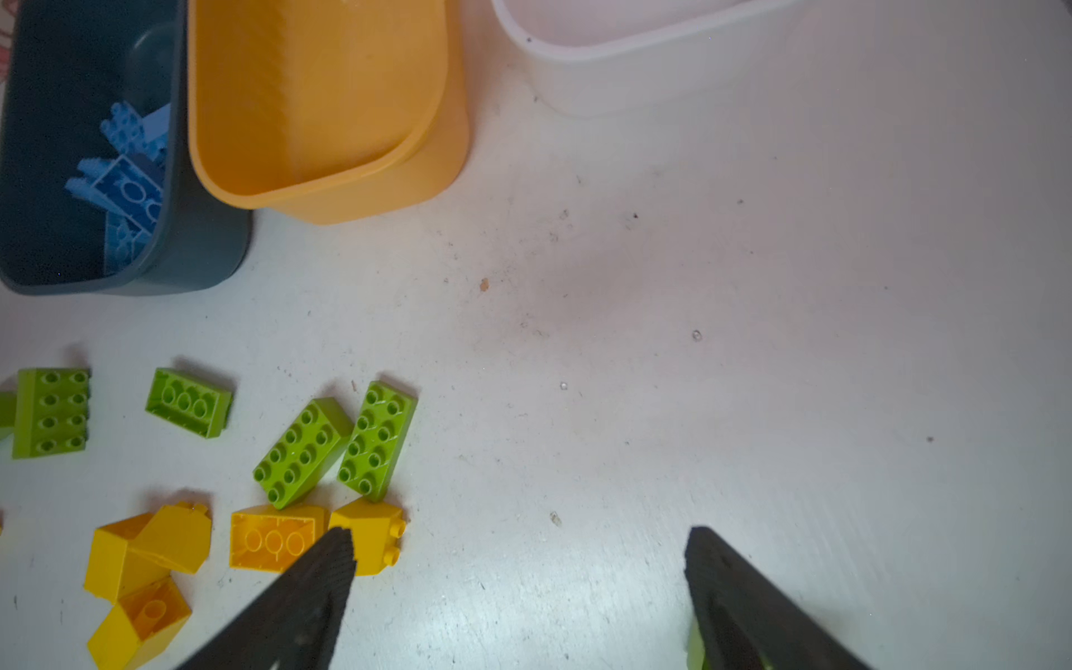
If the camera were level and pointing due north, would the yellow container near <329, 119> be toward the west or east?
west
Tapping the yellow container near <329, 119> on its right edge sends it which way, toward the centre or away from the centre of the image?
away from the centre
